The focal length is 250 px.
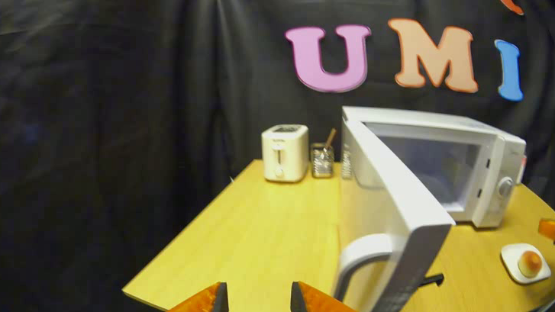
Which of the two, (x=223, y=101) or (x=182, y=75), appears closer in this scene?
(x=182, y=75)

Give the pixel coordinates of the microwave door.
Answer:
(392,229)

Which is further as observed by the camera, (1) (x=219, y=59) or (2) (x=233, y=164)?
(2) (x=233, y=164)

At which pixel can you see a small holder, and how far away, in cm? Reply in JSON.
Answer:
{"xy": [321, 159], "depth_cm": 77.6}

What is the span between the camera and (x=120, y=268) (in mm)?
518

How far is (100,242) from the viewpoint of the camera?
0.48 metres

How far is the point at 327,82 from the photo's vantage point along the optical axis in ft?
2.97

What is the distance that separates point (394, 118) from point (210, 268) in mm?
475

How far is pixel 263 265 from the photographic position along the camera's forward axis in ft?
1.22

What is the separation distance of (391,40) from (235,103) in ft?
2.36

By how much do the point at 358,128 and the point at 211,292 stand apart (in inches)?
14.03

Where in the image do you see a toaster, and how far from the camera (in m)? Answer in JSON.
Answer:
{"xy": [285, 152], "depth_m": 0.709}

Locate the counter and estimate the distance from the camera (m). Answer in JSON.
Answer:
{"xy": [243, 245], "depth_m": 0.424}

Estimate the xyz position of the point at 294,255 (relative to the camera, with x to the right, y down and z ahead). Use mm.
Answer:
(33, 198, 399)

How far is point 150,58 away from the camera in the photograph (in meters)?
0.65

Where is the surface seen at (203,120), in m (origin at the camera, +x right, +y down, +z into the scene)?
(-0.295, -0.165, 0.943)

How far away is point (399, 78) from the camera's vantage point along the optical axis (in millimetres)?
803

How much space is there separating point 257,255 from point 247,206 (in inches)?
7.69

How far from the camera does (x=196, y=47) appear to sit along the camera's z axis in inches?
34.70

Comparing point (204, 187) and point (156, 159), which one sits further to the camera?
point (204, 187)

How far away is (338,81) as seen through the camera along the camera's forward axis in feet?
2.92
